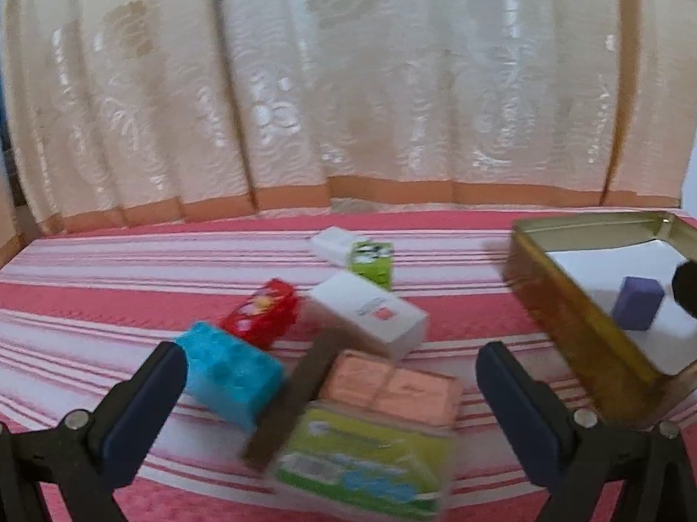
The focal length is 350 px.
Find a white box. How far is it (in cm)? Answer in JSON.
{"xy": [389, 327], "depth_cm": 20.7}
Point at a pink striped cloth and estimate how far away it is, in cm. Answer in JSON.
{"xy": [69, 319], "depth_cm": 25.3}
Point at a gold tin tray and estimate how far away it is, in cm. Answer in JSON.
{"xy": [579, 327], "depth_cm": 17.8}
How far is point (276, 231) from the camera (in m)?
0.39
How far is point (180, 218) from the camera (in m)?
0.43
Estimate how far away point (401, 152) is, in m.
0.39
